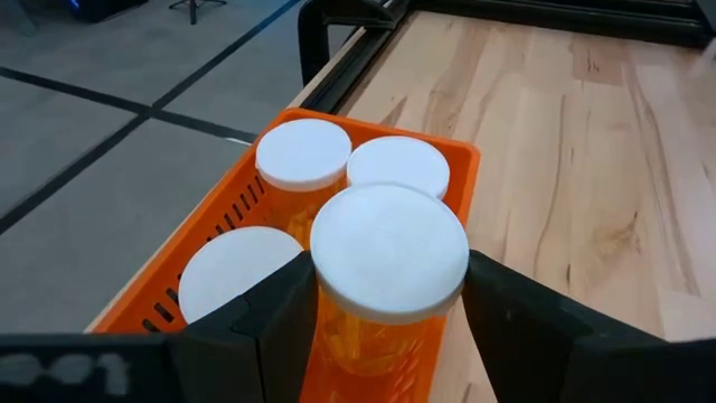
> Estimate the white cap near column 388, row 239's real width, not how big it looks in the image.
42 mm
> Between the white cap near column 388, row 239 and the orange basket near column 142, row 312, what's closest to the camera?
the white cap
